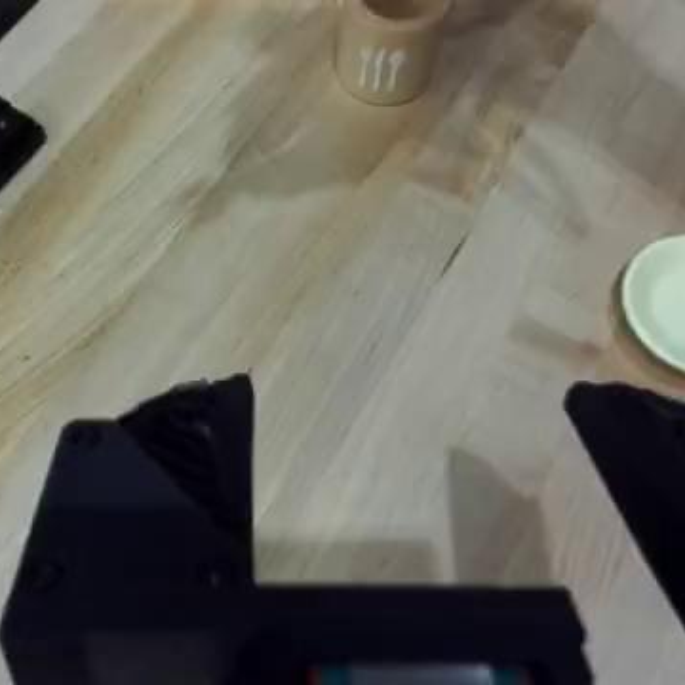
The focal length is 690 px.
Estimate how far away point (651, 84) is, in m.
0.420
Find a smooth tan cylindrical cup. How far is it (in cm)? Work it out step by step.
Pixel: (389, 31)
Edge pixels: (335, 52), (436, 52)
Span in pixels = 436 − 335 = 101 px
Real span ≈ 5.7 cm
Depth = focal length × real span / span in pixels = 690 × 5.7 / 101 = 38.9 cm
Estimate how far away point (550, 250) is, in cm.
37.9
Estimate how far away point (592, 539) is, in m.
0.321
